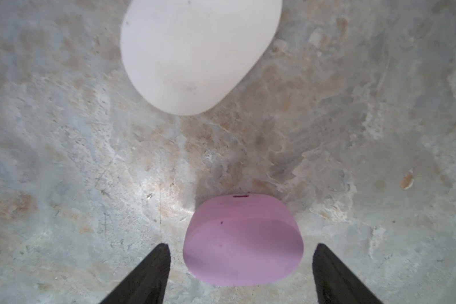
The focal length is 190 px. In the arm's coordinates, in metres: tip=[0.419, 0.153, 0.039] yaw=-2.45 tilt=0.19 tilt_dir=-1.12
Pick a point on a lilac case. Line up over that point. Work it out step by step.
Lilac case: at (240, 260)
Spot straight below the gripper: (239, 252)
Offset right in the picture ≈ 0.000 m
Offset up in the picture ≈ -0.001 m
Picture right, in the arm's axes = (cos(yaw), sin(yaw)) = (cos(-2.45), sin(-2.45)) = (-0.770, -0.638)
Picture up, in the arm's axes = (-sin(yaw), cos(yaw)) = (0.638, -0.770)
Move = offset right · picture right + offset up · picture up = 0.000 · (-0.770, -0.638) + (-0.001) · (0.638, -0.770) = (-0.001, 0.001) m
Goal = tip + move = (0.419, 0.153) + (-0.001, 0.001) = (0.418, 0.154) m
Length of the move = √((-0.001)² + 0.001²) = 0.001 m
Lined up before the move (within 0.02 m)? 0.001 < 0.02, so yes
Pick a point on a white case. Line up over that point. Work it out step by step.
White case: at (200, 36)
Spot straight below the gripper: (239, 252)
Offset right in the picture ≈ -0.014 m
Offset up in the picture ≈ 0.088 m
Picture right, in the arm's axes = (cos(yaw), sin(yaw)) = (cos(-2.45), sin(-2.45)) = (-0.770, -0.638)
Picture up, in the arm's axes = (-sin(yaw), cos(yaw)) = (0.638, -0.770)
Move = offset right · picture right + offset up · picture up = -0.014 · (-0.770, -0.638) + 0.088 · (0.638, -0.770) = (0.067, -0.059) m
Goal = tip + move = (0.419, 0.153) + (0.067, -0.059) = (0.486, 0.094) m
Length of the move = √(0.067² + (-0.059)²) = 0.089 m
Lined up before the move (within 0.02 m)? 0.089 ≥ 0.02, so no
